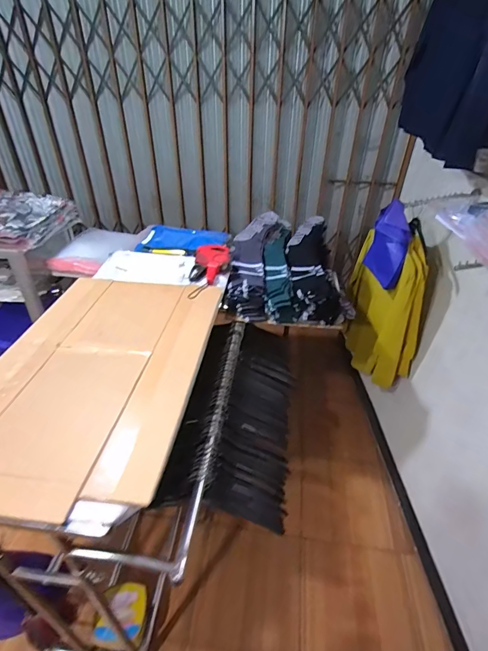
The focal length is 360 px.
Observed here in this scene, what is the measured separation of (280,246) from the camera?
150.0 cm

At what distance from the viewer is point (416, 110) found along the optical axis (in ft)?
4.322

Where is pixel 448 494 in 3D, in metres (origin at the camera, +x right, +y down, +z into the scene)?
(0.787, 0.647, 1.388)

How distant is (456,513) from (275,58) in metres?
2.245

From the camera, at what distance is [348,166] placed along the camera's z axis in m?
2.140

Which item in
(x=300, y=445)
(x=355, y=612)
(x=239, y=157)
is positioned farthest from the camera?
(x=239, y=157)

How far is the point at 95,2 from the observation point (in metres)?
1.912

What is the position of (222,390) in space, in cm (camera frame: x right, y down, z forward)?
(-6.2, 18.6, 103.1)

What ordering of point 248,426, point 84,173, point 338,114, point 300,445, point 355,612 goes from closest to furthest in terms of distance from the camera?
point 248,426, point 355,612, point 300,445, point 338,114, point 84,173

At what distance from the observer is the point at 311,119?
6.633ft

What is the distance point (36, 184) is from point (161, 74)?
3.705 ft

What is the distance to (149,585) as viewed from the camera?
4.302 feet

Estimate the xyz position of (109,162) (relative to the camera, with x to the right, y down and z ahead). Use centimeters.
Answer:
(-88.8, -107.4, 238.8)

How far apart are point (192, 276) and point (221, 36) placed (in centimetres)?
146.4

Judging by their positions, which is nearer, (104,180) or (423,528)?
(423,528)

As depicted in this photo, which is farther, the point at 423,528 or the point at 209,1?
the point at 209,1

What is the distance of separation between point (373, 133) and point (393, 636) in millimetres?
2300

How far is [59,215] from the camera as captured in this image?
1.456 m

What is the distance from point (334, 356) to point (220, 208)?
1205 mm

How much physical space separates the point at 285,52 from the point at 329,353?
65.45 inches

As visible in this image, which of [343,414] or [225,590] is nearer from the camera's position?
[225,590]

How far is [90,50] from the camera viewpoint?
201.0cm

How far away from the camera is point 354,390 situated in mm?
2010
